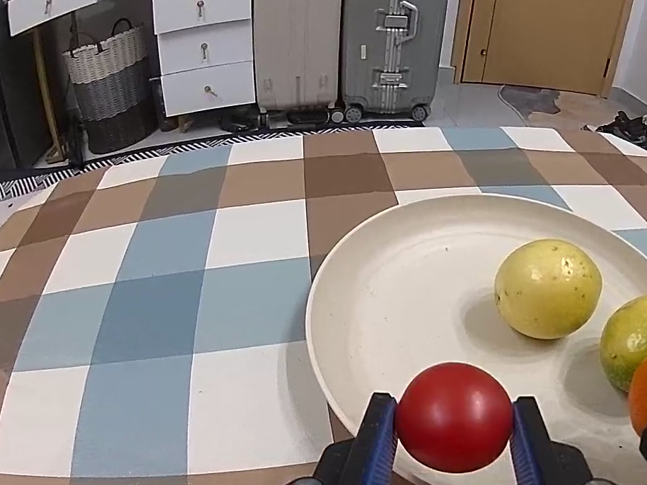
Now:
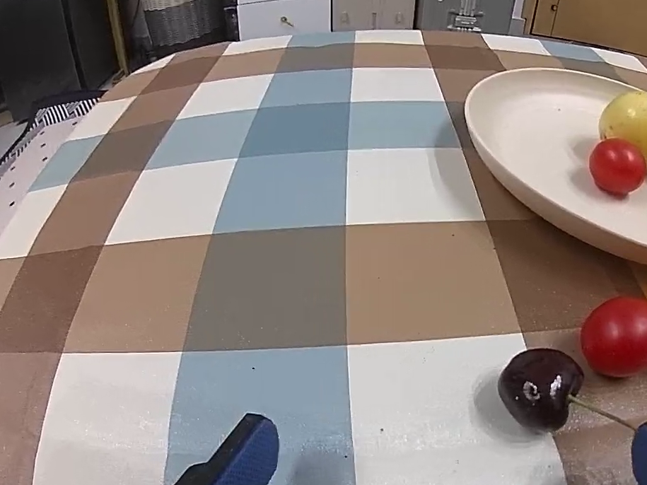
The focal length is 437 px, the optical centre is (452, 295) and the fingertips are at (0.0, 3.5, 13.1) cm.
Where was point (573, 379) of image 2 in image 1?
out of view
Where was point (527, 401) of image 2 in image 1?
out of view
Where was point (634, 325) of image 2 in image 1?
out of view
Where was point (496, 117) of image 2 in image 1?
[359, 285]
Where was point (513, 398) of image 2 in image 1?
out of view
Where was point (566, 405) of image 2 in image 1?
out of view
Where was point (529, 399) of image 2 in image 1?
out of view
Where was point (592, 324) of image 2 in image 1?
out of view
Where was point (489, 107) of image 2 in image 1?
[349, 275]
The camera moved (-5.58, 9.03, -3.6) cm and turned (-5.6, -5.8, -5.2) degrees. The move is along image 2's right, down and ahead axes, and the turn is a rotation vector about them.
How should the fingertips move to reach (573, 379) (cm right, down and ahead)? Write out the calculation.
In image 1: out of view, so can't triangulate
Estimated depth ≈ 14.9 cm
Right of the camera ≈ 4.3 cm
Down from the camera ≈ 3.0 cm
From the fingertips = (right, down, depth) - fingertips = (4.3, 3.0, 14.9) - (0.0, 3.5, 13.1) = (4.3, -0.5, 1.8) cm
Is that point where the fingertips would close? no
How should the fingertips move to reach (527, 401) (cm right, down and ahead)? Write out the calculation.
In image 1: out of view, so can't triangulate
Estimated depth ≈ 14.4 cm
Right of the camera ≈ 2.6 cm
Down from the camera ≈ 3.6 cm
From the fingertips = (right, down, depth) - fingertips = (2.6, 3.6, 14.4) - (0.0, 3.5, 13.1) = (2.6, 0.1, 1.3) cm
Is that point where the fingertips would close? maybe
